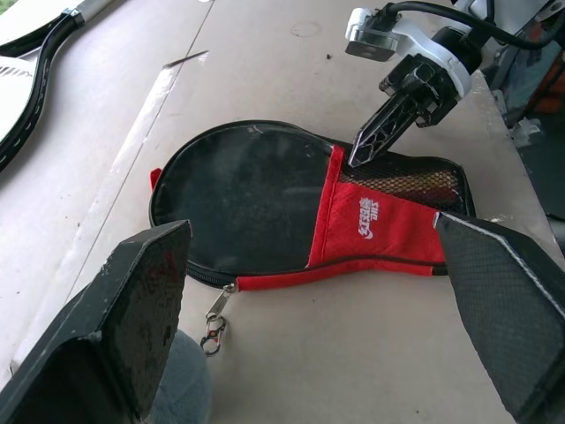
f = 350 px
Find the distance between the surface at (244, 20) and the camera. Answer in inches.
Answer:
~20.0 in
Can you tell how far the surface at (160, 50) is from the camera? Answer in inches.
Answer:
~18.8 in
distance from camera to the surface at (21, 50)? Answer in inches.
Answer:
~18.8 in
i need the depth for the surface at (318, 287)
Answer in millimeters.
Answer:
~259 mm
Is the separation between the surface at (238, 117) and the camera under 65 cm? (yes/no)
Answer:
yes
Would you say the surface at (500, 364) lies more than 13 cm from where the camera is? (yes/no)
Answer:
no
